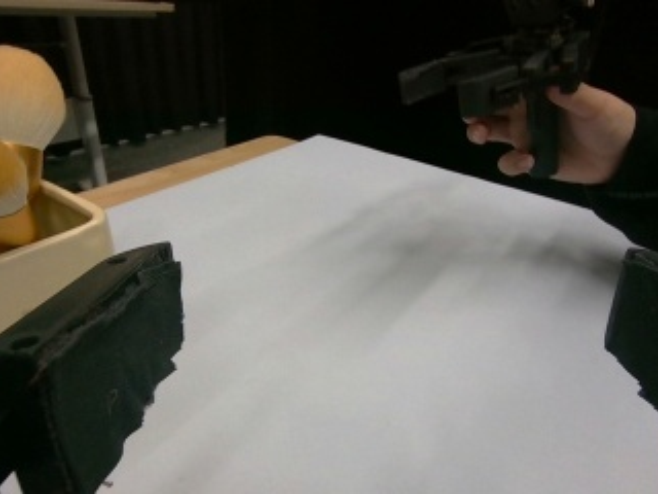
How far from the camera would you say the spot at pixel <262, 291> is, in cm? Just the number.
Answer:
35.9
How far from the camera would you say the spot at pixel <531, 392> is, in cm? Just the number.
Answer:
28.5
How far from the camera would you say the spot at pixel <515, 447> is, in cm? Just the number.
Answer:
24.9
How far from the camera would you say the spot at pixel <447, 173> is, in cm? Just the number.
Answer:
61.8
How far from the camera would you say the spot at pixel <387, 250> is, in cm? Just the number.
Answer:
42.8
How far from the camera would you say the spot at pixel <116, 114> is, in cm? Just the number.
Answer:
221.3
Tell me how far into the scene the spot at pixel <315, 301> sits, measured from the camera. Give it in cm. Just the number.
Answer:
35.1
